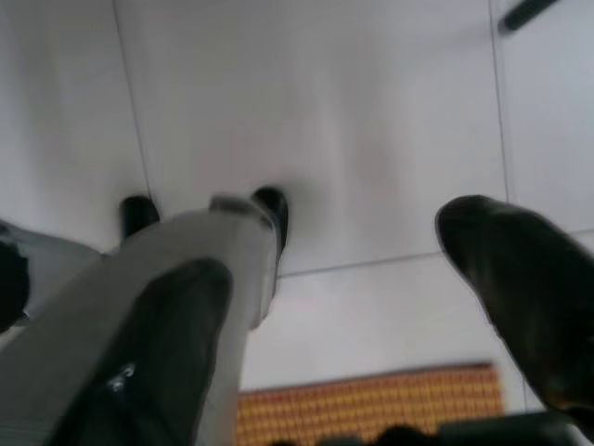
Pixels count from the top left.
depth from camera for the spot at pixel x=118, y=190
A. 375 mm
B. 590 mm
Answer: B. 590 mm
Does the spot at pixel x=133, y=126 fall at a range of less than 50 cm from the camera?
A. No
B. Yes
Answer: A. No
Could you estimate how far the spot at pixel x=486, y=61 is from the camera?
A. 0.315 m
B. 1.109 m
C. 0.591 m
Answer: C. 0.591 m
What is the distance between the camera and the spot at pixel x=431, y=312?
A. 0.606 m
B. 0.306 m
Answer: A. 0.606 m
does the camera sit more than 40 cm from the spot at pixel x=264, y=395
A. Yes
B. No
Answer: A. Yes
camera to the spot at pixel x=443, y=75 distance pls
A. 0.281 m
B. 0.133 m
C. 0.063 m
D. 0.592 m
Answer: D. 0.592 m
